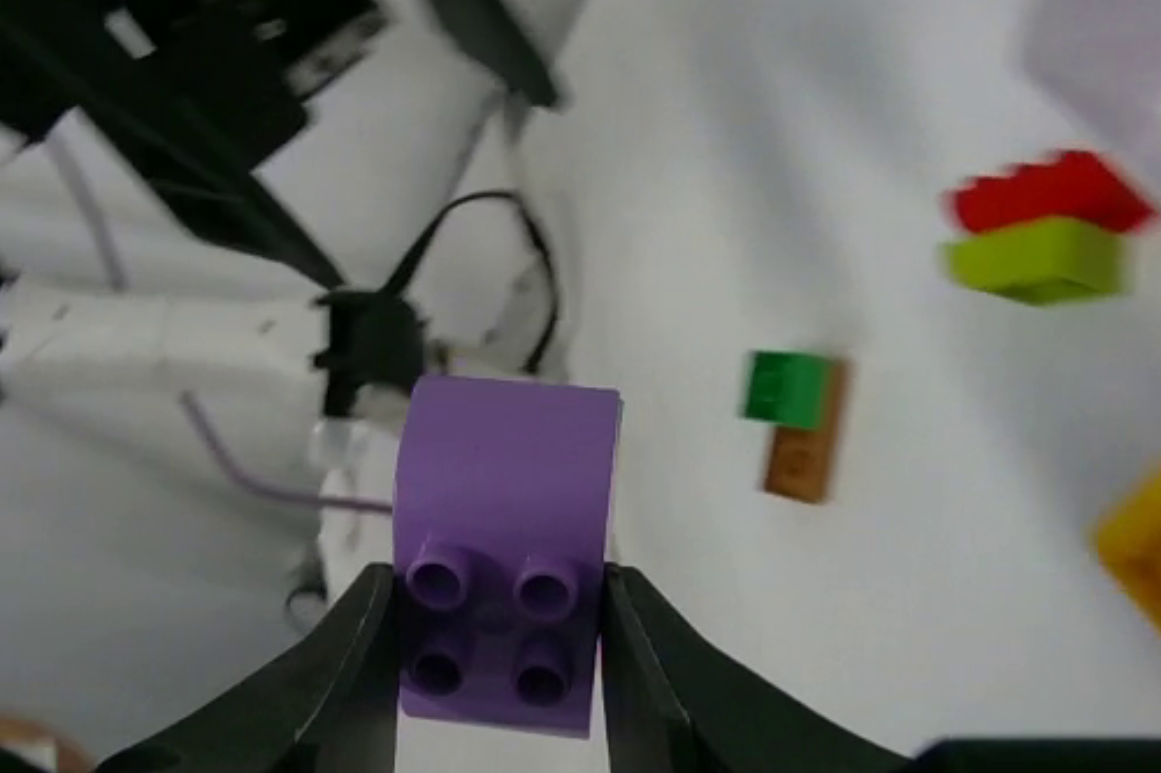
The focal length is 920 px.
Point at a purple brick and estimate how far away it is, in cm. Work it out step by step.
Location: (507, 463)
Edge pixels: (481, 722), (513, 385)
Span in pixels = √((513 − 481)² + (722 − 385)²) = 339 px
Real span ≈ 5.3 cm
Distance from the camera = focal length × real span / span in pixels = 920 × 5.3 / 339 = 14.4 cm
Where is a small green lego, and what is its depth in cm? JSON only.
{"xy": [1048, 261], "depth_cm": 28.4}
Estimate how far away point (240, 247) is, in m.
0.28
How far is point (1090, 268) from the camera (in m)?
0.28
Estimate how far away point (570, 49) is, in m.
0.71
